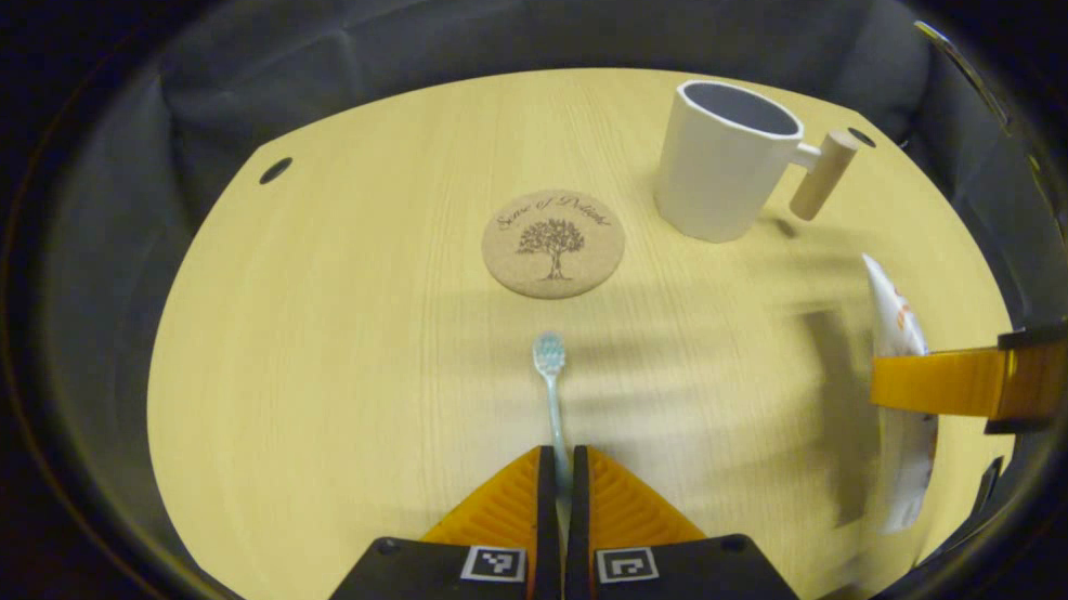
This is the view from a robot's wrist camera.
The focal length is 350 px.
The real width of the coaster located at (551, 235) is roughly 9 centimeters.
